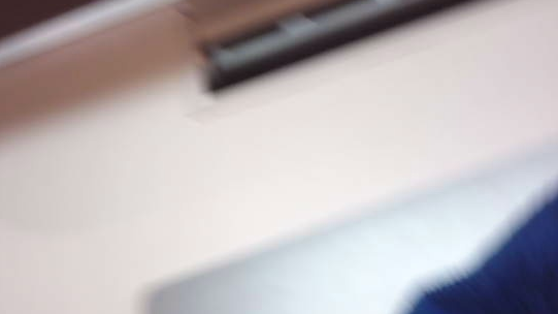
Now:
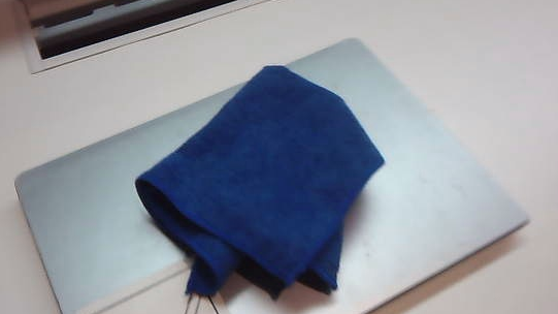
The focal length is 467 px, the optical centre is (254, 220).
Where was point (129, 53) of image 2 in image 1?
[323, 86]
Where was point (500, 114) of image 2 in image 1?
out of view
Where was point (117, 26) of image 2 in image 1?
[310, 46]
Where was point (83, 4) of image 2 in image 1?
[265, 15]
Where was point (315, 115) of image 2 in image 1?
out of view
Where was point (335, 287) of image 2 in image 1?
out of view
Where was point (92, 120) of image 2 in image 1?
[255, 192]
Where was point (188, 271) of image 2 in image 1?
out of view
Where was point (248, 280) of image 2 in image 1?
out of view
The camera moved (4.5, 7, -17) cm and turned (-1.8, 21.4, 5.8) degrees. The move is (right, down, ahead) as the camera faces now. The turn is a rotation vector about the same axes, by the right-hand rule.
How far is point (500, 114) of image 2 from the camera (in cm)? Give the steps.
In image 1: out of view, so can't triangulate
Estimated depth ≈ 41.3 cm
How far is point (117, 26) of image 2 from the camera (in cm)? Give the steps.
In image 1: (310, 46)
Lens distortion: small
Corrected for the turn = (310, 46) rotated by (1.8, -21.4, -5.8) degrees = (113, 27)
Disparity in x = 113 - 117 = -4 px, too small to triangulate
Estimated depth ≈ 48.5 cm
